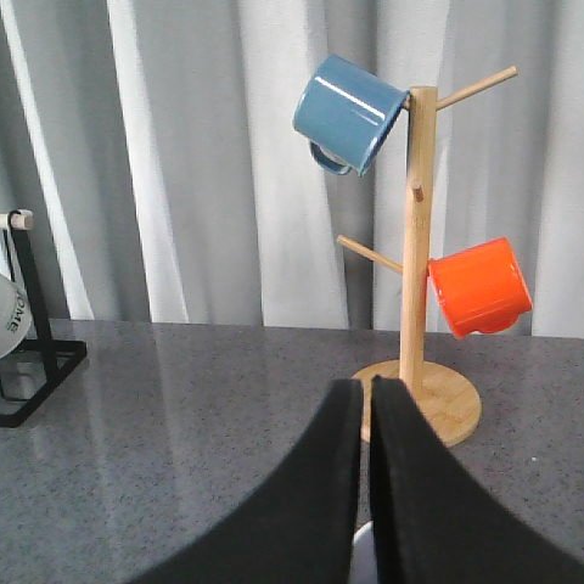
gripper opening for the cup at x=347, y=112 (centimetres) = 7.1
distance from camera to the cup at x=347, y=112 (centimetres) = 44.2
